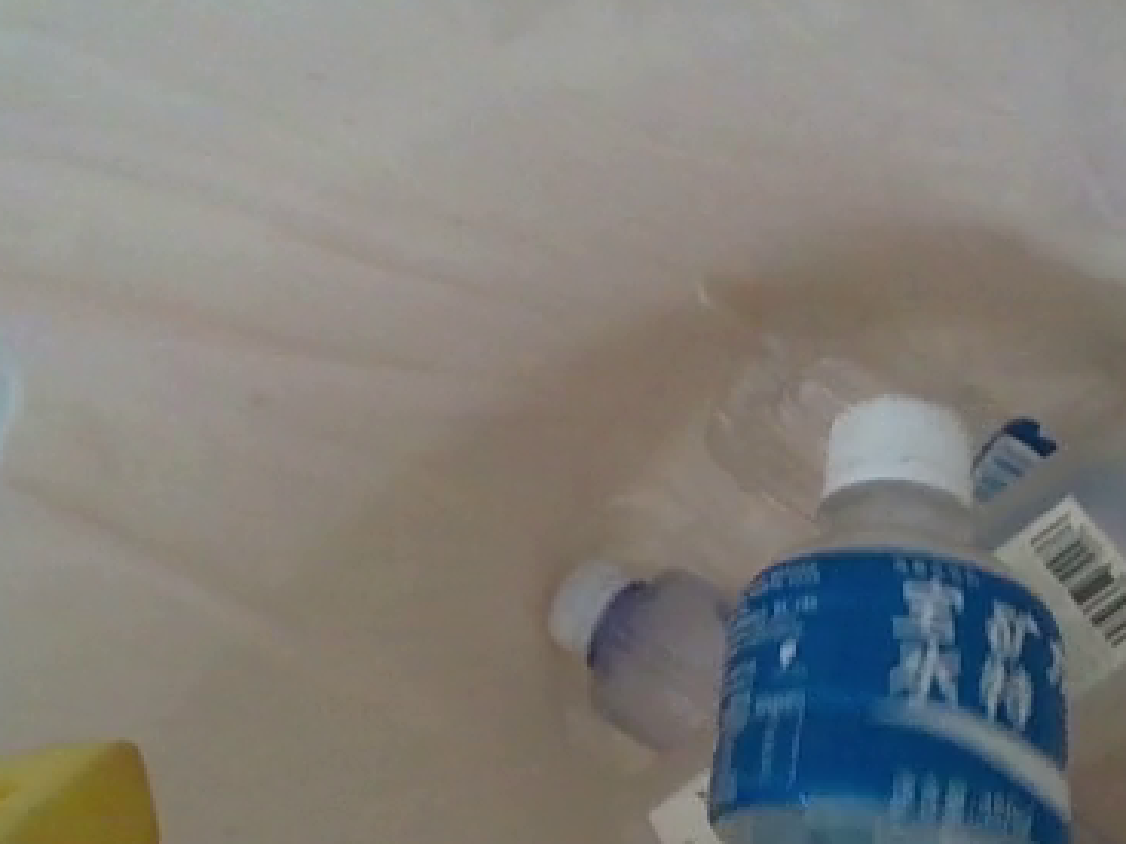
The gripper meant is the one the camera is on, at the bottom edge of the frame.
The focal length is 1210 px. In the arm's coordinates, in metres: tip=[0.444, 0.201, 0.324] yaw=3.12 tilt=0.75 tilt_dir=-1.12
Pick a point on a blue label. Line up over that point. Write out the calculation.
Blue label: at (891, 714)
Where the gripper would land: (913, 703)
Gap right in the picture ≈ -0.003 m
Gap up in the picture ≈ -0.002 m
Picture right, in the arm's axes = (cos(yaw), sin(yaw)) = (cos(3.12), sin(3.12)) = (-1.000, 0.022)
Picture up, in the arm's axes = (-sin(yaw), cos(yaw)) = (-0.022, -1.000)
Move = gap right × picture right + gap up × picture up = -0.003 × (-1.000, 0.022) + (-0.002) × (-0.022, -1.000) = (0.003, 0.002) m
New position = tip + move = (0.444, 0.201) + (0.003, 0.002) = (0.447, 0.203) m
Length of the move = √(0.003² + 0.002²) = 0.004 m
Lined up before the move (within 0.02 m)? 0.004 < 0.02, so yes
